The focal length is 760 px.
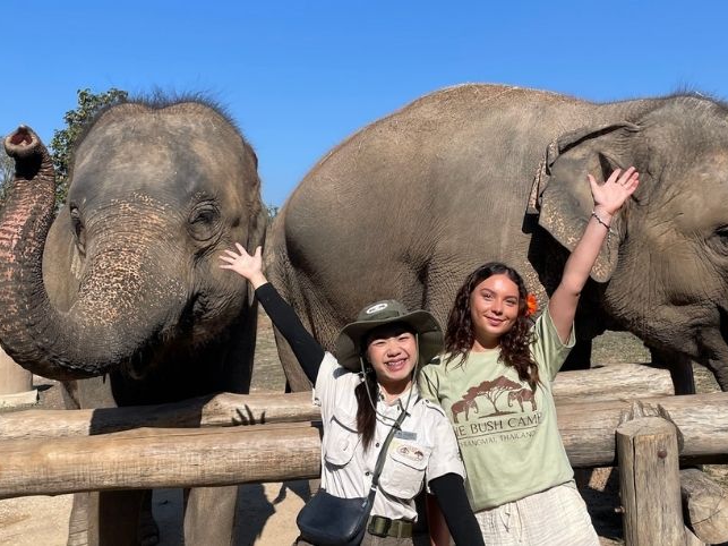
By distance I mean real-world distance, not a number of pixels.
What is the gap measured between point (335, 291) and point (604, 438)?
2724 mm

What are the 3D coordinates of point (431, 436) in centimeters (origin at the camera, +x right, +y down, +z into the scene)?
(19, 45, 207)

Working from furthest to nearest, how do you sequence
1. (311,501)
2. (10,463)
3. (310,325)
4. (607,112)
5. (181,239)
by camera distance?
(310,325) > (607,112) > (181,239) > (10,463) > (311,501)

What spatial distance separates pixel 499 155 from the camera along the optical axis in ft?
13.9

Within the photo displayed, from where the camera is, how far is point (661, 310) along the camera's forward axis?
3.96 m

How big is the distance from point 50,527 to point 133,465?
118 inches

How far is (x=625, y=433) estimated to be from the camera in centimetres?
240

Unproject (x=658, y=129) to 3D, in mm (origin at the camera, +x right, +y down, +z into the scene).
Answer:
(1538, -748, 3948)

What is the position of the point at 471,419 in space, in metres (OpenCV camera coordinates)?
(0.32, 0.43, 2.22)

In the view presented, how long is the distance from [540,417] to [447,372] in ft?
0.99

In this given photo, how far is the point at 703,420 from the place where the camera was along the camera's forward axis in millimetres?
2612

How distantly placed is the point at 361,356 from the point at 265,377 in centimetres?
916

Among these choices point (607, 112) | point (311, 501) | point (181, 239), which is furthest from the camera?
point (607, 112)

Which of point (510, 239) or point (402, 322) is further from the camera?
point (510, 239)

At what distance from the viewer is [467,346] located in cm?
233

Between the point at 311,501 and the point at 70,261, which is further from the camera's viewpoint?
the point at 70,261

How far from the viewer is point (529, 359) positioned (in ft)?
7.46

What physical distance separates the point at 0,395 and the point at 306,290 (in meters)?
6.51

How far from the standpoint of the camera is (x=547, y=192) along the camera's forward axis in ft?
12.5

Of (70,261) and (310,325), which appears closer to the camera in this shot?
(70,261)

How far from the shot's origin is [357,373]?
224 cm

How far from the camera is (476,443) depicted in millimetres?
2212

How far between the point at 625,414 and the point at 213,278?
175cm
